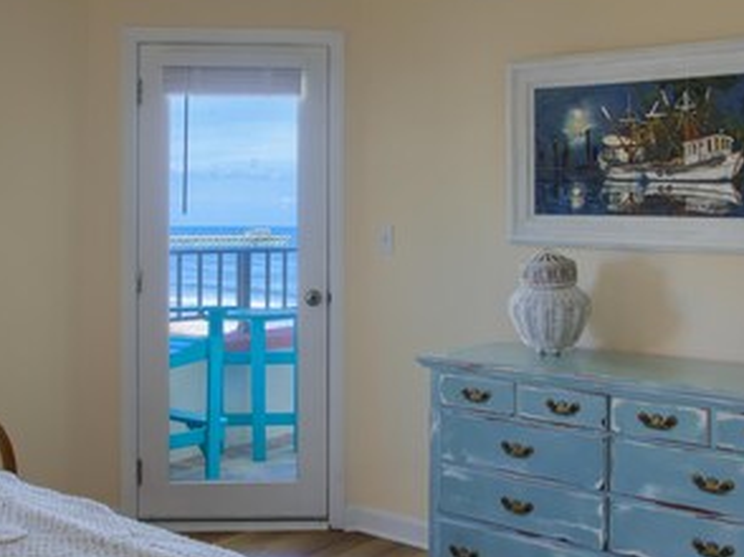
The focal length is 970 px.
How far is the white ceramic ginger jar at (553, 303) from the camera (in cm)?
309.4
